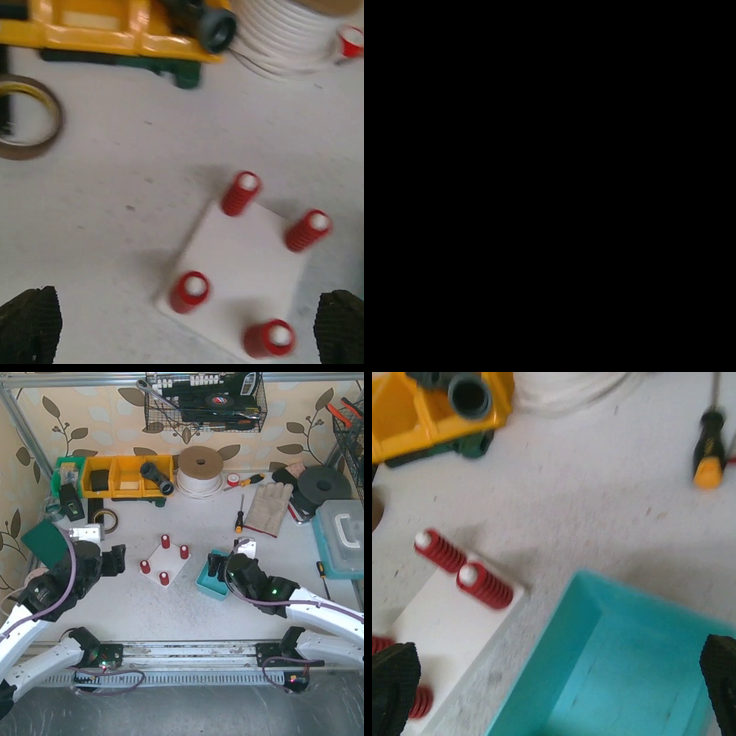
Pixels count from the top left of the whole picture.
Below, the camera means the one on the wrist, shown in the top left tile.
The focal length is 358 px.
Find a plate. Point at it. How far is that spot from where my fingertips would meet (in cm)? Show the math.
Where the fingertips would meet: at (192, 310), depth ≈ 9.5 cm
Plate: at (243, 268), depth ≈ 37.1 cm
Ahead = object depth − fingertip depth = 37.1 − 9.5 = 27.6 cm
Right of the fingertips ≈ 5.5 cm
Down from the fingertips ≈ 5.3 cm
Distance = √(ahead² + right² + down²) = √(27.6² + 5.5² + 5.3²) = 28.6 cm
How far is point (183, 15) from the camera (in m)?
0.447
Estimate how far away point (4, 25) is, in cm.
42.4
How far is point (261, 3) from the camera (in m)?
0.472
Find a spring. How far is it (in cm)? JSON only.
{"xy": [189, 292], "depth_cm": 29.1}
